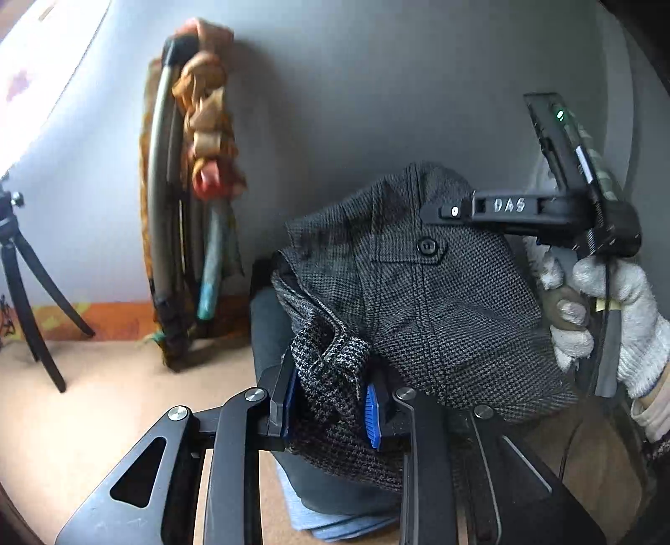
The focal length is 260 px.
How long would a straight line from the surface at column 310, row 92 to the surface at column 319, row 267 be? about 18.3 centimetres
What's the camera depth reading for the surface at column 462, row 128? about 27.7 centimetres
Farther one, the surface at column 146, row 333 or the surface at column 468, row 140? the surface at column 468, row 140
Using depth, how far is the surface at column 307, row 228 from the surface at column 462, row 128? about 26.6 centimetres
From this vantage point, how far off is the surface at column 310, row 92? about 21.3 centimetres
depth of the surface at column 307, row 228 about 21.9 centimetres
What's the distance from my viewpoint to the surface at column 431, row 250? about 19.9 centimetres
